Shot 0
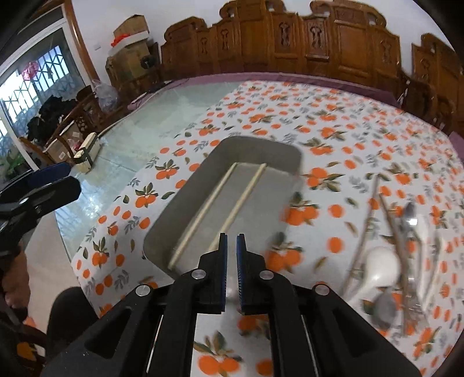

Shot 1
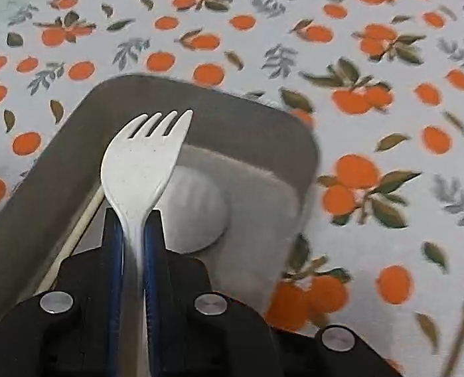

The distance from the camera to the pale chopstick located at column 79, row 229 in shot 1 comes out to 21.3 cm.
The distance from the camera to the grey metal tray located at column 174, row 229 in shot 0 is 21.8 cm.
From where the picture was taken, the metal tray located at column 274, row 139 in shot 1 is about 20.7 cm away.
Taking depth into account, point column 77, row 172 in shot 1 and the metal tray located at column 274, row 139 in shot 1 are 10.6 cm apart.
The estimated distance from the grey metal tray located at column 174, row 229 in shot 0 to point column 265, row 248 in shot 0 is 11.5 cm.
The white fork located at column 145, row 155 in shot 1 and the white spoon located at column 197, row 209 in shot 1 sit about 8.3 cm from each other.
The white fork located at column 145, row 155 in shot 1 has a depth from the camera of 13.6 cm.
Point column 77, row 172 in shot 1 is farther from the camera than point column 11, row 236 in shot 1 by 3.7 cm.
